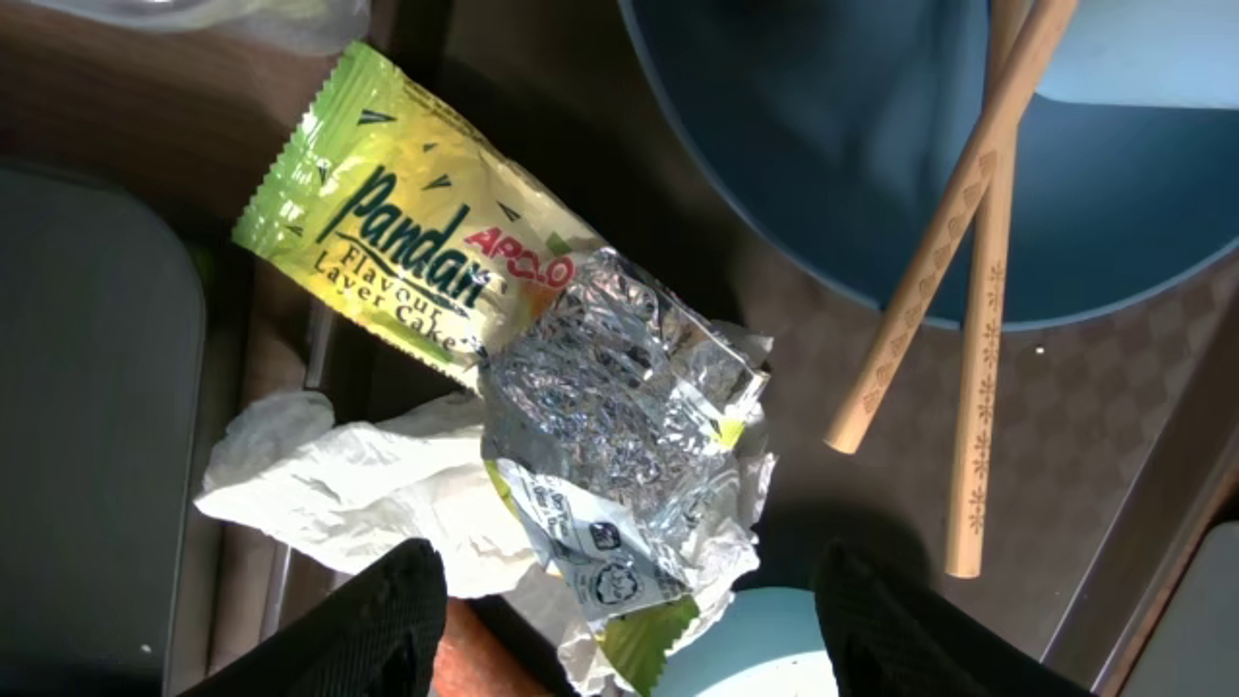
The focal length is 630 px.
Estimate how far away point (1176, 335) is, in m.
0.218
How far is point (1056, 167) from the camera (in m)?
0.178
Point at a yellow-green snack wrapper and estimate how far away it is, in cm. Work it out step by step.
Position in the image: (397, 215)
Edge pixels: (293, 138), (542, 309)
Apparent size = sqrt((542 - 293)^2 + (309 - 138)^2) = 302 px
Real size ≈ 7.0 cm
Distance = focal length * real size / apparent size = 630 * 7.0 / 302 = 14.6 cm
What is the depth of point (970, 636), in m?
0.063
